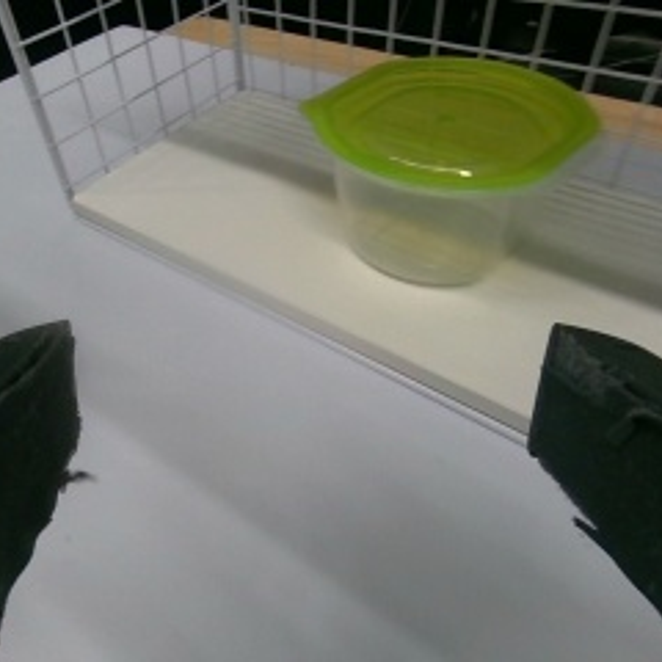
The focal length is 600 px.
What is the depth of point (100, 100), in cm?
45.1
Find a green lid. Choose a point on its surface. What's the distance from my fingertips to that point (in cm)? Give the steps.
Where the fingertips would meet: at (291, 365), depth ~ 11.2 cm
Green lid: at (470, 125), depth ~ 23.2 cm
Ahead = object depth - fingertip depth = 23.2 - 11.2 = 12.0 cm
Right of the fingertips ~ 7.9 cm
Down from the fingertips ~ -8.6 cm
Total distance = sqrt(ahead**2 + right**2 + down**2) = sqrt(12.0**2 + 7.9**2 + (-8.6)**2) = 16.7 cm
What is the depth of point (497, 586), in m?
0.185
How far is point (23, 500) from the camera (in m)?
0.076
